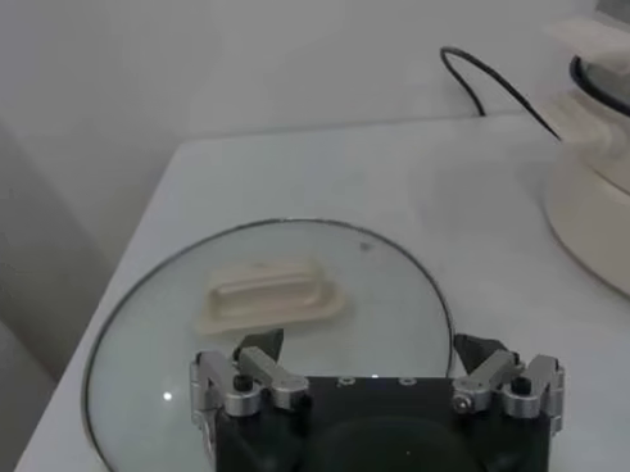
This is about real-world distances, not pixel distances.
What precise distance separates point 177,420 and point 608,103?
0.38 meters

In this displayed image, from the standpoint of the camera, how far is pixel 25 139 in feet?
2.08

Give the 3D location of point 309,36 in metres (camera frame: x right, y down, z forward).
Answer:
(-0.006, -0.262, 0.557)

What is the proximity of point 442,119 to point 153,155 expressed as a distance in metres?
0.44

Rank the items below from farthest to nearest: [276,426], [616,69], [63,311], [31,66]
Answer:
[63,311] > [31,66] > [616,69] > [276,426]

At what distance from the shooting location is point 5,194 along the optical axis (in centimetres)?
68.7

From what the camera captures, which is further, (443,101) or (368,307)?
(443,101)

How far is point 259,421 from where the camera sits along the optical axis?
149 millimetres

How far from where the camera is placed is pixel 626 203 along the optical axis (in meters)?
0.31

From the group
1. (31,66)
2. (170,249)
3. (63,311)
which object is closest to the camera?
(170,249)

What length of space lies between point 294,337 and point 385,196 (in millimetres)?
220

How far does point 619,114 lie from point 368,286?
232 millimetres

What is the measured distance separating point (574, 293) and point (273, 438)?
31.7 centimetres

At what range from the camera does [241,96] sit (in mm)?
604

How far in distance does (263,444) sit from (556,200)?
0.38 metres

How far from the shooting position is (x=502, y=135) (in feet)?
1.90

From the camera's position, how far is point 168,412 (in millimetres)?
295

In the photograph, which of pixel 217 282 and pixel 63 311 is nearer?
pixel 217 282

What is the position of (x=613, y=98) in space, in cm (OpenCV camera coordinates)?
(22.2, -10.2, 29.5)

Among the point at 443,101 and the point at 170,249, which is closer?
the point at 170,249

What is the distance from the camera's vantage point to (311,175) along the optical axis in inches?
21.15

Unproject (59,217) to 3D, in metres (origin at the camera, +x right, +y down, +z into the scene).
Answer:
(-0.414, -0.030, 0.717)

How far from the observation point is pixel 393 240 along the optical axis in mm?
426
